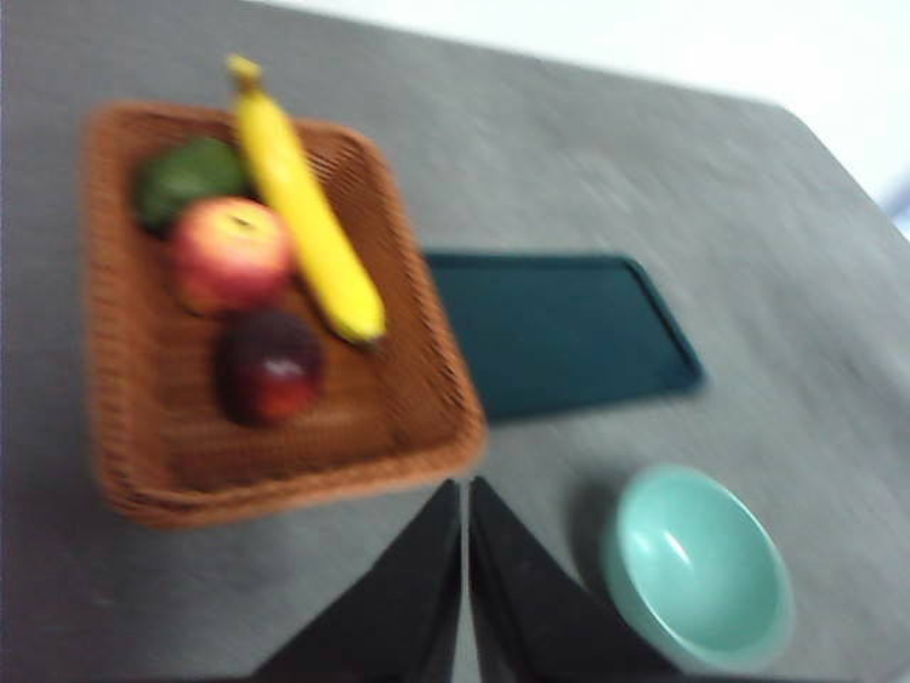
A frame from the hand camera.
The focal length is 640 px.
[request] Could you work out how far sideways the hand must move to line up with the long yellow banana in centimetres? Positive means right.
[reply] -10.7
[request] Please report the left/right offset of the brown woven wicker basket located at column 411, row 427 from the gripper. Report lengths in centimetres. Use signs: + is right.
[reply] -3.5
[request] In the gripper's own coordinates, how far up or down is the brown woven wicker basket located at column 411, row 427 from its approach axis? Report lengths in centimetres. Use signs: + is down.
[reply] 12.0
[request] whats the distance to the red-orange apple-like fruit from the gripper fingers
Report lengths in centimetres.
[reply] 29.1
